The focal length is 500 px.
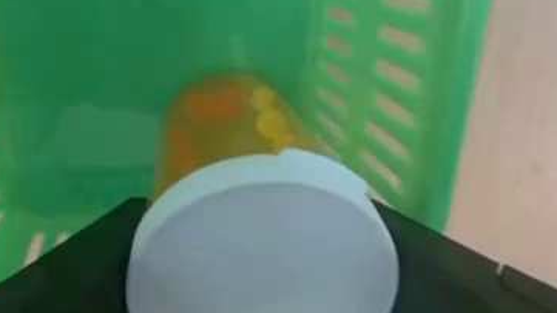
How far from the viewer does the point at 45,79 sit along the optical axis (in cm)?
12.9

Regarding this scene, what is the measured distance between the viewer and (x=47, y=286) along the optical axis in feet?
0.210

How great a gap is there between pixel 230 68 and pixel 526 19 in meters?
0.082

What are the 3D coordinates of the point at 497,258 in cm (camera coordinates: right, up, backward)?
(7.2, -3.4, -18.1)

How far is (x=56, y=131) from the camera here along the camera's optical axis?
0.135m

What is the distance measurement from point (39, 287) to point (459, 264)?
57 millimetres

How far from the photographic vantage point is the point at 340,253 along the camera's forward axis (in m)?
0.084

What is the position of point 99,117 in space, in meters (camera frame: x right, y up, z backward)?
(-0.051, 0.011, -0.136)

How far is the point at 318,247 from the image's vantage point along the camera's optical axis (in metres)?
0.083

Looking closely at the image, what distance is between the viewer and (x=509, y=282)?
7.0cm

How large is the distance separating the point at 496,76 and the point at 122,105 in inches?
4.18

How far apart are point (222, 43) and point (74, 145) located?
0.052m

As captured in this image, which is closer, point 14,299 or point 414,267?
point 14,299

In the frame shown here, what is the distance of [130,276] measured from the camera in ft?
0.261

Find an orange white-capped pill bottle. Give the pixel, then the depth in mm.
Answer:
[258, 252], 82 mm

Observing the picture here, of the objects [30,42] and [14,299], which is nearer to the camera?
[14,299]

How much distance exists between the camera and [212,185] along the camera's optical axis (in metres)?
0.078

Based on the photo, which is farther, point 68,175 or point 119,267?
point 68,175
